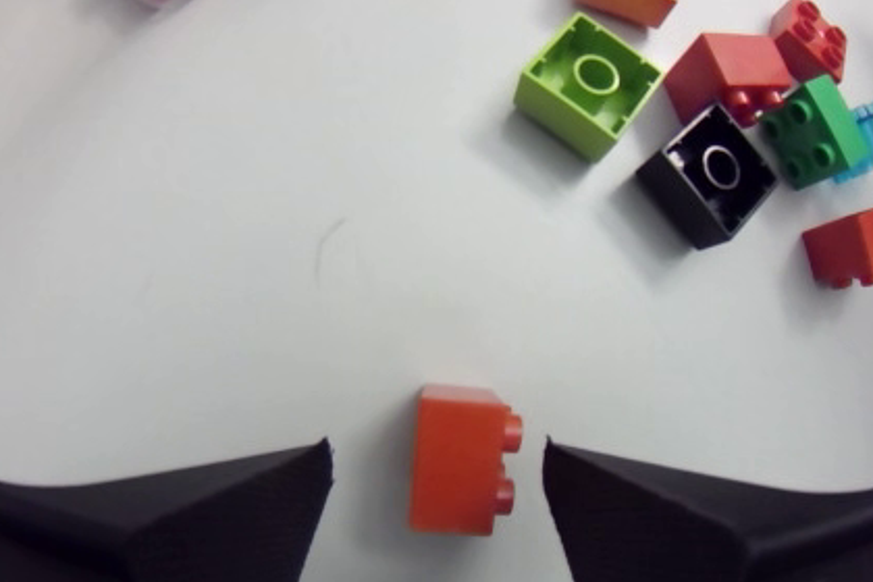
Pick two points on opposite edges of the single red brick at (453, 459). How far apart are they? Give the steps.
Physical span ≈ 2.0 cm
Opposite edges: (413, 456), (504, 464)
Apparent span = √((504 - 413)² + (464 - 456)²) = 91 px
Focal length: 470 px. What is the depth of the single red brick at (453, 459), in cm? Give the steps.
Depth = focal length × physical span / apparent span = 470 × 2.0 / 91 = 10.3 cm
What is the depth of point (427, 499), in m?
0.100
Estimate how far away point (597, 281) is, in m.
0.132
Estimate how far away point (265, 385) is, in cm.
13.3
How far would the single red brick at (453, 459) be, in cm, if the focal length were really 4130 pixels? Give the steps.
Depth = focal length × physical span / apparent span = 4130 × 2.0 / 91 = 90.8 cm
